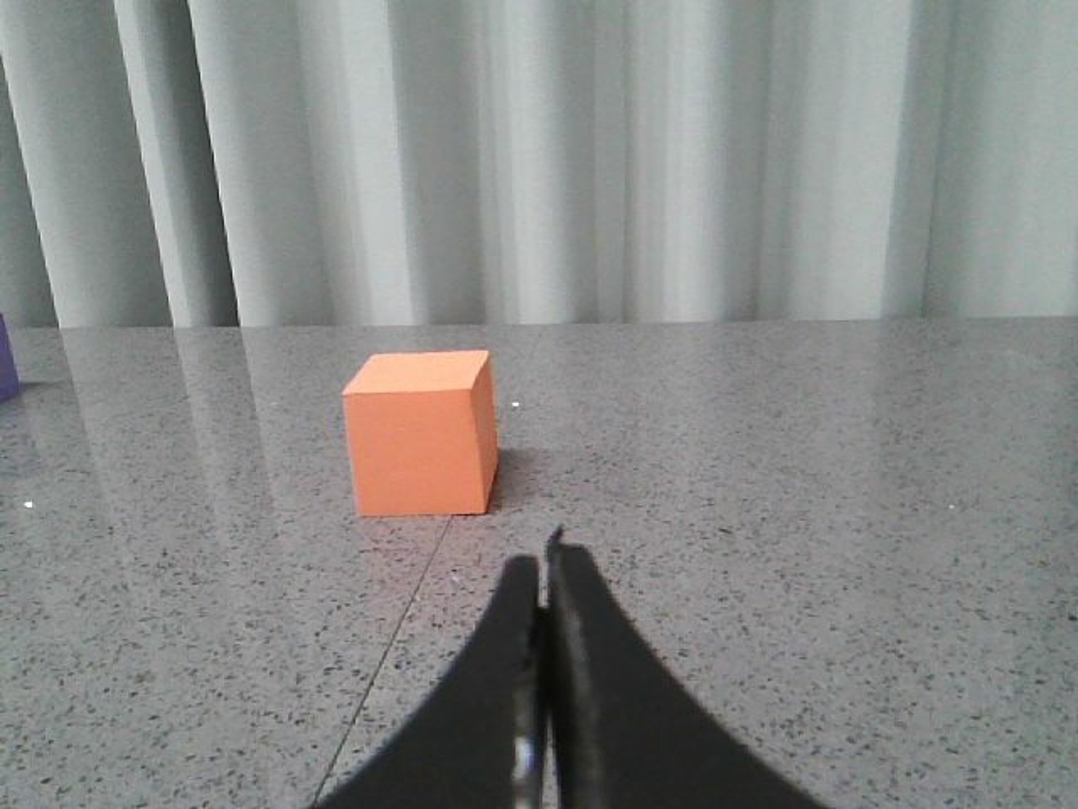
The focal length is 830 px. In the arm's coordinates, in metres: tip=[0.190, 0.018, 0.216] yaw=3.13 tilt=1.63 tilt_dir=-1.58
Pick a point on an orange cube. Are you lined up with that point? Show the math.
Orange cube: at (423, 433)
Spot straight below the gripper: below the picture
Gap right in the picture ~ -0.059 m
Gap up in the picture ~ 0.247 m
Picture right, in the arm's axes = (cos(yaw), sin(yaw)) = (cos(3.13), sin(3.13)) = (-1.000, 0.012)
Picture up, in the arm's axes = (-sin(yaw), cos(yaw)) = (-0.012, -1.000)
Move = gap right * picture right + gap up * picture up = -0.059 * (-1.000, 0.012) + 0.247 * (-0.012, -1.000) = (0.056, -0.248) m
Goal = tip + move = (0.190, 0.018) + (0.056, -0.248) = (0.246, -0.230) m
Distance to move = sqrt(0.056**2 + (-0.248)**2) = 0.254 m
Lined up (within 0.02 m)? 0.254 >= 0.02, so no
